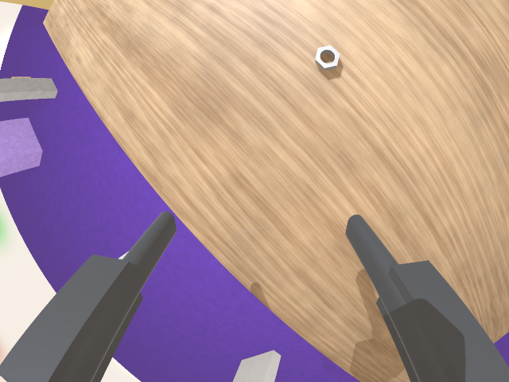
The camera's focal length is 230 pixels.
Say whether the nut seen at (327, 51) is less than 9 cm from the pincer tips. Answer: no
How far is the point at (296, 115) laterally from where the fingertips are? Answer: right: 3.0 cm
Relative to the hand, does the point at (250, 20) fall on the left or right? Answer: left
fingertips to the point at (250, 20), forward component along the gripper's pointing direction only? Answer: around 11.1 cm
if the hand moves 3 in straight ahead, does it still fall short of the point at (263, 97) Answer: yes
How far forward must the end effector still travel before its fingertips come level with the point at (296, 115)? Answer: around 9.4 cm
